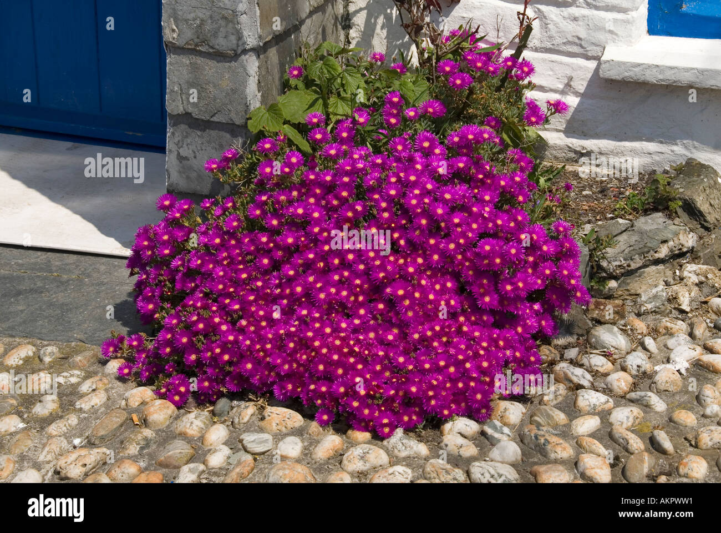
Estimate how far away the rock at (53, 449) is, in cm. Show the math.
Endpoints: (37, 460), (66, 440)
True span ≈ 12.8 cm
Apparent span = √((66 − 37)² + (460 − 440)²) = 35 px
Focal length ≈ 760 px
Distance = focal length × true span / apparent span = 760 × 12.8 / 35 = 277.9 cm
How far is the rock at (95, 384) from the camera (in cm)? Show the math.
Endpoints: (78, 388), (108, 381)
True span ≈ 12.9 cm
Apparent span = √((108 − 78)² + (388 − 381)²) = 31 px
Distance = focal length × true span / apparent span = 760 × 12.9 / 31 = 316.3 cm
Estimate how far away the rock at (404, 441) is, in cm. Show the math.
Endpoints: (394, 431), (429, 455)
True span ≈ 15.0 cm
Apparent span = √((429 − 394)² + (455 − 431)²) = 42 px
Distance = focal length × true span / apparent span = 760 × 15.0 / 42 = 271.4 cm
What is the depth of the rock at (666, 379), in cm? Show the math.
Endpoints: (651, 382), (682, 382)
True span ≈ 12.4 cm
Apparent span = 682 − 651 = 31 px
Distance = focal length × true span / apparent span = 760 × 12.4 / 31 = 304.0 cm
